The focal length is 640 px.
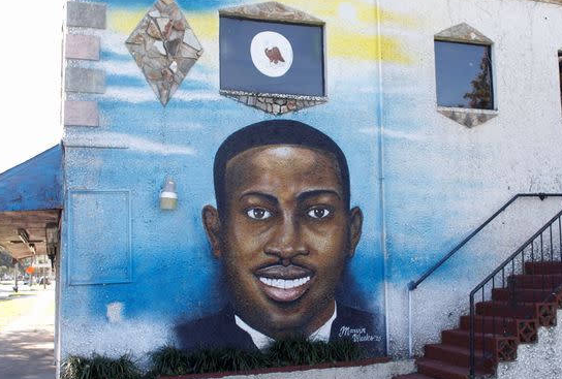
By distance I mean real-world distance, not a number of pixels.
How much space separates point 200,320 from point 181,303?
0.33 metres

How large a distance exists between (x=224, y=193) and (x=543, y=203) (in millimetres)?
4964

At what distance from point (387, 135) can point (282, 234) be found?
209cm

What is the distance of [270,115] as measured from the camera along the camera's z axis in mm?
8583

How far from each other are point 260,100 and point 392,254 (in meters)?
2.76

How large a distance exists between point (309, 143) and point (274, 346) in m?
2.72

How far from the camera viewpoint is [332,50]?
8.91m

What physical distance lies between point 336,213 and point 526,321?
2784 millimetres

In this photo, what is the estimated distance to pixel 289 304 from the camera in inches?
329

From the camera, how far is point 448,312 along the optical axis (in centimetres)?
893

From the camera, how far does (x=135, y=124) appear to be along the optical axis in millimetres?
8047

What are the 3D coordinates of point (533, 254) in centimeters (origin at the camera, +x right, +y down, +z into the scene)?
(377, 97, 936)

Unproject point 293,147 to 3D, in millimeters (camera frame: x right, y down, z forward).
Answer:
(176, -567, 8614)

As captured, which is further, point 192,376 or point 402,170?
point 402,170

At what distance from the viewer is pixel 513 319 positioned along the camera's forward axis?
7.62 metres

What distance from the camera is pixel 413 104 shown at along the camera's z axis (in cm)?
916

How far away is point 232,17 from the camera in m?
8.66

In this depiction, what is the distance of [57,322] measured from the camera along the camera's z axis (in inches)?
347

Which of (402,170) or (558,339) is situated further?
(402,170)

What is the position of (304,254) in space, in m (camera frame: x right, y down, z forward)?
(0.31, 0.86, 8.45)
